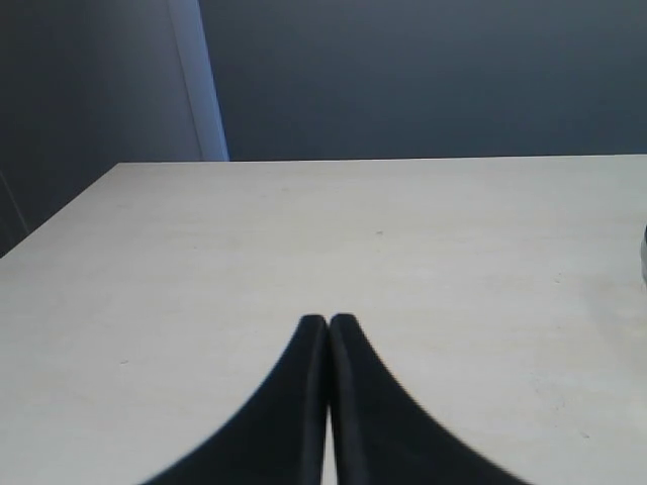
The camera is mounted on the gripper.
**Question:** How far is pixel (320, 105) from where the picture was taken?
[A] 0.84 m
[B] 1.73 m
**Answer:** A

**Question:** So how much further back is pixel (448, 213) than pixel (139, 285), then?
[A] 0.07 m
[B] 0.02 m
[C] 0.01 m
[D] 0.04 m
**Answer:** A

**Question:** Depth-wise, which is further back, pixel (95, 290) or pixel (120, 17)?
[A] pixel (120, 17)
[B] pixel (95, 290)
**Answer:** A

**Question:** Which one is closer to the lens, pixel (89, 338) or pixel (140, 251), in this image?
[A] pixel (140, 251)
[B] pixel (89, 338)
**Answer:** B

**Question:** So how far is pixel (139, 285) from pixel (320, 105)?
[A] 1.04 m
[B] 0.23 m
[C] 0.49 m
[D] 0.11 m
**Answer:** C

